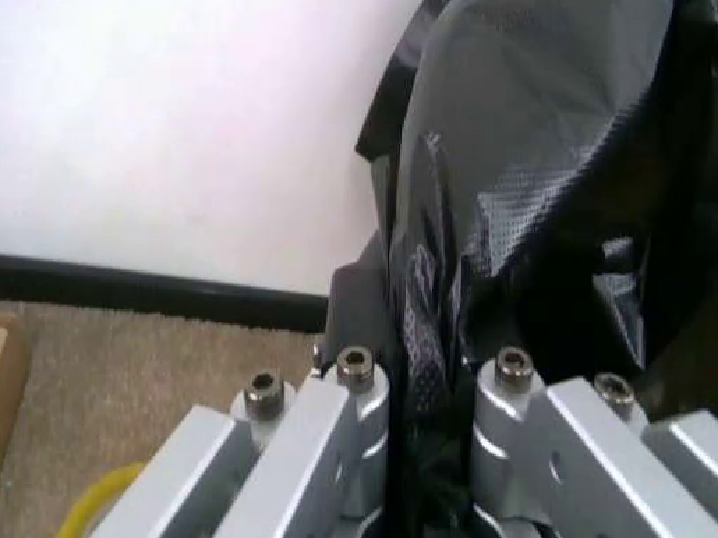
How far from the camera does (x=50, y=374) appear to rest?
1.582ft

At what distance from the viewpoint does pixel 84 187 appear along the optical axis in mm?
442

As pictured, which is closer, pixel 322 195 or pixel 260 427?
pixel 260 427

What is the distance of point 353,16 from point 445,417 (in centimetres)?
33.1

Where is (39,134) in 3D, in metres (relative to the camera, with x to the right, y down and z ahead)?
(-0.288, -0.091, 0.407)

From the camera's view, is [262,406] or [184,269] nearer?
[262,406]

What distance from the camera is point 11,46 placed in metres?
0.363

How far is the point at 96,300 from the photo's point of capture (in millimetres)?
518

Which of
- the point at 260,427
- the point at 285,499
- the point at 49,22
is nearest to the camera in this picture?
the point at 285,499

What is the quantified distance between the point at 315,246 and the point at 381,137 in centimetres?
14.8

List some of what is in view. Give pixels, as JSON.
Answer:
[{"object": "garbage bag", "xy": [552, 156]}, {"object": "yellow tape roll", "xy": [80, 535]}]

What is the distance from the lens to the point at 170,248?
0.496m

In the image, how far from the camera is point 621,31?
0.359ft

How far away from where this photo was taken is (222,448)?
77mm

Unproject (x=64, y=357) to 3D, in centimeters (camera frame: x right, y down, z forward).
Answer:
(-32.0, 7.2, 49.4)

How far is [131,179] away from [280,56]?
0.179 meters

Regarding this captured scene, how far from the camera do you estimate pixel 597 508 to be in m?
0.068
